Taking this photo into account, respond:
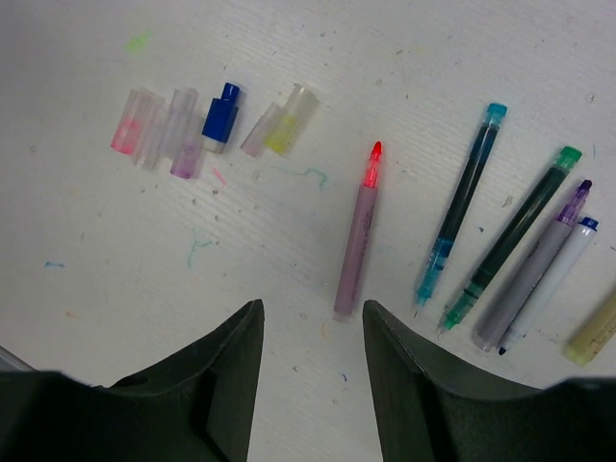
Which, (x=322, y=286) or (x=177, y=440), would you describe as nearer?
(x=177, y=440)

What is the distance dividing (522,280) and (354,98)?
136 mm

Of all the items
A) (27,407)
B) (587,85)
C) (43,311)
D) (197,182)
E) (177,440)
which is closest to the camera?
(27,407)

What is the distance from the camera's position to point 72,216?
255 mm

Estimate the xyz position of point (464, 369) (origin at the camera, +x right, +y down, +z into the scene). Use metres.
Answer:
(0.032, 0.028, 0.081)

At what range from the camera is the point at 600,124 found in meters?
0.193

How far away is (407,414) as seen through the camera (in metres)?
0.077

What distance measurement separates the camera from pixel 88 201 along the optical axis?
0.826 ft

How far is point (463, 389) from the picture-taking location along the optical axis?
65 mm

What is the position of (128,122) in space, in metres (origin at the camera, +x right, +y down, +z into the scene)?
(-0.118, -0.072, 0.236)

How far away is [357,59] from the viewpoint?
21.0 centimetres

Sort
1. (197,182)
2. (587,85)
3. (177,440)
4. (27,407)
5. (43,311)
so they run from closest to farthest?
(27,407)
(177,440)
(587,85)
(197,182)
(43,311)

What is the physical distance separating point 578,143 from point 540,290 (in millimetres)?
80

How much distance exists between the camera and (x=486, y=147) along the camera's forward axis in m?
0.197

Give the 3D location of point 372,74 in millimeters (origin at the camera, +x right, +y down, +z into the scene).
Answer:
(32, -90, 209)

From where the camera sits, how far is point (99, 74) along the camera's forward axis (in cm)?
23.8

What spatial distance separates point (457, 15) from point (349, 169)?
0.322ft

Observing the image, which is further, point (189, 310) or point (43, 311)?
point (43, 311)

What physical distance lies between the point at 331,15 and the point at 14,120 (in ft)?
0.728

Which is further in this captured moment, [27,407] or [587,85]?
[587,85]

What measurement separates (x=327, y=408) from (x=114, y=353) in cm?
15.4

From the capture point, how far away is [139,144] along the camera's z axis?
0.775 ft

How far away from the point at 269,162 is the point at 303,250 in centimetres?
5.7
